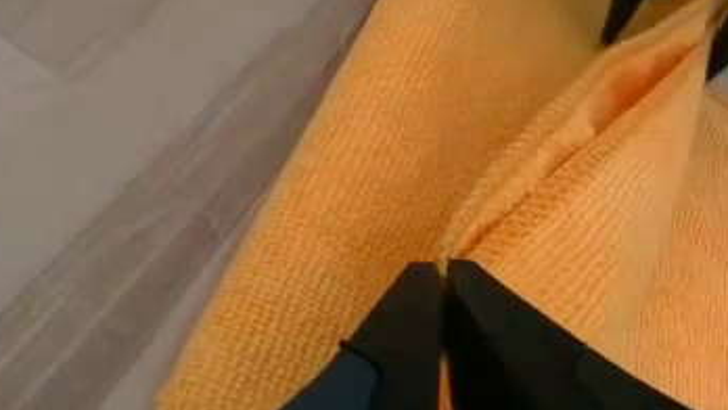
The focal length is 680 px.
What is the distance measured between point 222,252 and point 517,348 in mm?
88

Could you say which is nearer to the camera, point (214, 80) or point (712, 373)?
point (214, 80)

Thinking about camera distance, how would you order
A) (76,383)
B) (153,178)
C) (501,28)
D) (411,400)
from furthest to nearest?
(501,28) → (153,178) → (76,383) → (411,400)

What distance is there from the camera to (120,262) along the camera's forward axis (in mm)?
137

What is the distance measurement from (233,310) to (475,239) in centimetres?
5.2

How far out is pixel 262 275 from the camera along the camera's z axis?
143mm

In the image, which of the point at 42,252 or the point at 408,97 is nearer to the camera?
the point at 42,252

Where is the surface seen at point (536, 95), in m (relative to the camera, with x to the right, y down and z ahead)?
(0.052, -0.034, 0.204)

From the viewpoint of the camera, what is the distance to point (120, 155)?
0.146 meters

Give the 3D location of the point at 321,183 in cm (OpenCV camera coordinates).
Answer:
(-1.0, -0.5, 15.7)

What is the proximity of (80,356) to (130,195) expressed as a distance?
0.035 metres

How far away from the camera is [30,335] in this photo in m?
0.125

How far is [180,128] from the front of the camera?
156 millimetres

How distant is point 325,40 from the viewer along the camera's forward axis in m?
0.186

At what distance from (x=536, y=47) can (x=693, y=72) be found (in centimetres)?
4.7

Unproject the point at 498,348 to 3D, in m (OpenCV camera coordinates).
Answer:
(0.015, 0.015, 0.074)

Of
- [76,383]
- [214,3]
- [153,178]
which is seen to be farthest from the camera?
[214,3]

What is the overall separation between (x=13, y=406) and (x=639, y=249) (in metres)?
0.135

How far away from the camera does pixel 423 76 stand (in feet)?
0.601

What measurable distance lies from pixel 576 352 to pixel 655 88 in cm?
13.6

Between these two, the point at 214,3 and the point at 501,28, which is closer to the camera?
the point at 214,3

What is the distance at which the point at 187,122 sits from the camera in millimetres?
157

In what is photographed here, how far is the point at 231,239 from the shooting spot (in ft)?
0.492
